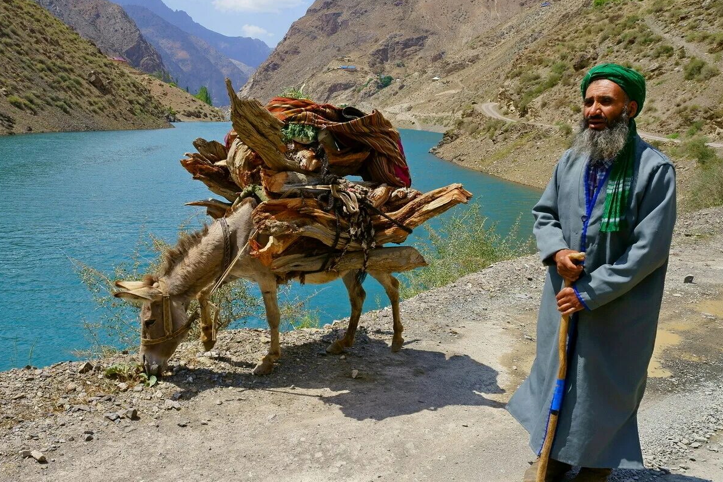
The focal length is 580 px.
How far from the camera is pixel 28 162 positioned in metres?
32.3

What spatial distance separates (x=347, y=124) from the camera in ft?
18.6

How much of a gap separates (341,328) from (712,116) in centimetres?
2735

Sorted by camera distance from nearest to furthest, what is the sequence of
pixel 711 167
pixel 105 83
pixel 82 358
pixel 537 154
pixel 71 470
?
pixel 71 470 → pixel 82 358 → pixel 711 167 → pixel 537 154 → pixel 105 83

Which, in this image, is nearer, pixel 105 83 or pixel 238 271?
pixel 238 271

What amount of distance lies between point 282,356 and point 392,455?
86.3 inches

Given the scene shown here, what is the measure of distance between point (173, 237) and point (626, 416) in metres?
15.8

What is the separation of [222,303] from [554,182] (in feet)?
19.5

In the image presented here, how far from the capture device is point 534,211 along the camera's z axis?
12.8 feet

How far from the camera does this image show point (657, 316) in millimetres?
3376

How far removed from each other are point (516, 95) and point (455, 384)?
1758 inches

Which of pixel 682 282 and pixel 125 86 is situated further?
pixel 125 86

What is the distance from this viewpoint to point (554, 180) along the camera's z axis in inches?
149

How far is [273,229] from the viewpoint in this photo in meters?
5.12

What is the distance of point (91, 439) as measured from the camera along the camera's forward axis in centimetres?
431

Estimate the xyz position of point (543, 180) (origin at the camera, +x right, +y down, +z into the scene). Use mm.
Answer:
(9644, -3251, 31865)

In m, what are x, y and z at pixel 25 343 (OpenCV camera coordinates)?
(-6.24, 1.91, 10.46)

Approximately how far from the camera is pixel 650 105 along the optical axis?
32250 millimetres

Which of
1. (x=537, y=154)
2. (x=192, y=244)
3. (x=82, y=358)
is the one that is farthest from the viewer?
(x=537, y=154)

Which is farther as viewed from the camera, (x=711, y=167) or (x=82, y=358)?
(x=711, y=167)

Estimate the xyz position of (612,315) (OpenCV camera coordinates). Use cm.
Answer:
(140, 42, 341)

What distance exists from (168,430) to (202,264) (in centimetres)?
153

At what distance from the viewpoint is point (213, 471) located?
159 inches
